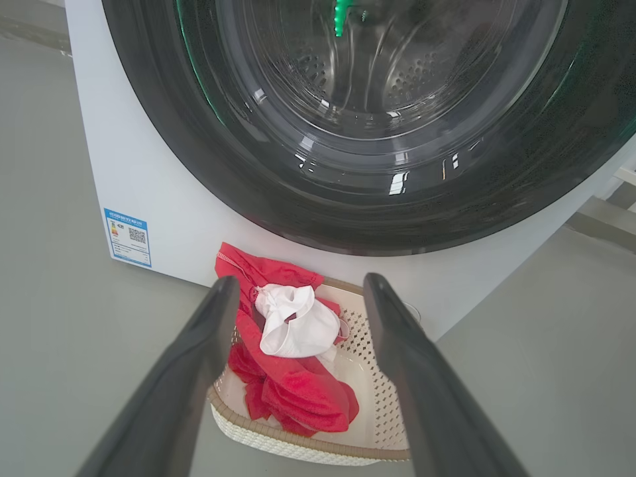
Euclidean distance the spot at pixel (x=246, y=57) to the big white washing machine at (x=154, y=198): 0.223 m
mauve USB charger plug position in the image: can't see any mauve USB charger plug
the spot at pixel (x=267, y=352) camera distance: 0.423 m
